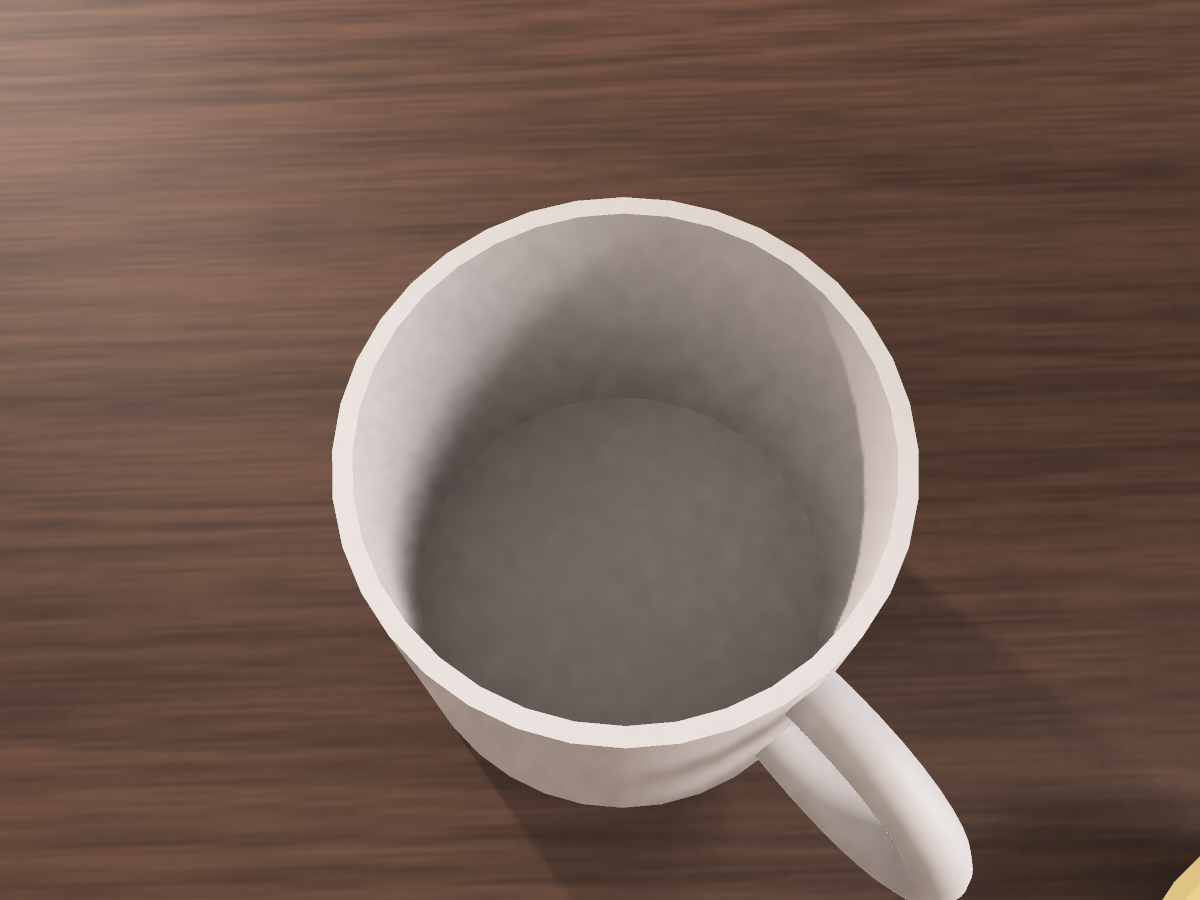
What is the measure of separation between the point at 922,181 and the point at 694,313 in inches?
3.66

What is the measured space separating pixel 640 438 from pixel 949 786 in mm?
92

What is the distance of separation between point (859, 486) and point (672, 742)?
0.064m

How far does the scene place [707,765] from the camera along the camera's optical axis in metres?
0.211

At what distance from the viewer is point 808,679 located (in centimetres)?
18.2

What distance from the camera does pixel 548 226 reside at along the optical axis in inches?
8.21

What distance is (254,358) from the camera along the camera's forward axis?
28.6cm

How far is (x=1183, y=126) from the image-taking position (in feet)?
1.000

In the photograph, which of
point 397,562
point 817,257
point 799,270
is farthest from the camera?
point 817,257

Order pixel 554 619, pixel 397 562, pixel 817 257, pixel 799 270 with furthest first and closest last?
pixel 817 257, pixel 554 619, pixel 397 562, pixel 799 270

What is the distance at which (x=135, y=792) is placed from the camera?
25.3 cm

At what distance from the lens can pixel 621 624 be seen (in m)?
0.260

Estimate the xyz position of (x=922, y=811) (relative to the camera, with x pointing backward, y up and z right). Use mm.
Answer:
(-186, -51, 46)

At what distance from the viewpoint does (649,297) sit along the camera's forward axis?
0.234m

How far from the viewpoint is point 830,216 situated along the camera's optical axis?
0.975ft

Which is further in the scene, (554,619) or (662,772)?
(554,619)

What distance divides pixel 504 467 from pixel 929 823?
0.119 metres

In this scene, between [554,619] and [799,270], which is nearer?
[799,270]

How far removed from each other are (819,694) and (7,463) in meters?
0.182

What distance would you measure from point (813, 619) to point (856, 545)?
0.127ft

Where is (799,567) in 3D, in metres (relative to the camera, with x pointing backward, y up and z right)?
(-0.264, -0.024, 0.040)

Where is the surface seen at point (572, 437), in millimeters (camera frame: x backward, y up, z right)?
(-274, 3, -6)
